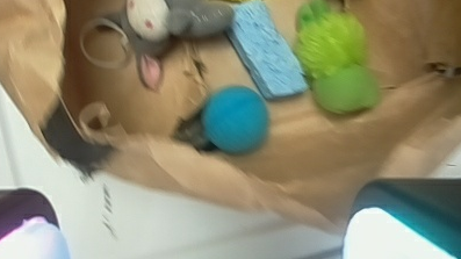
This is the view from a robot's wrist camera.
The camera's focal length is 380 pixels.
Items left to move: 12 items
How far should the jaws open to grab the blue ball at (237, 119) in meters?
around 0.041 meters
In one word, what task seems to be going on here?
Picking
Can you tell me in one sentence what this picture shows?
A gripper's view looks down at an open brown paper bag holding a blue ball, a light blue sponge-like block, a green item and a grey plush-looking toy, among other things.
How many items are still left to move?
There are 12 items left to move.
